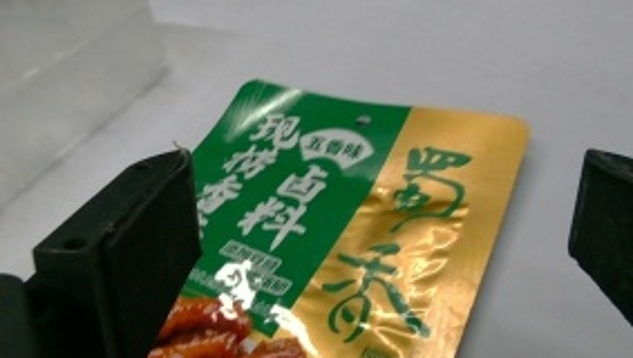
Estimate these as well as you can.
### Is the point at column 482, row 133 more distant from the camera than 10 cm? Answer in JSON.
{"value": true}

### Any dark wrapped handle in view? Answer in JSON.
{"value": false}

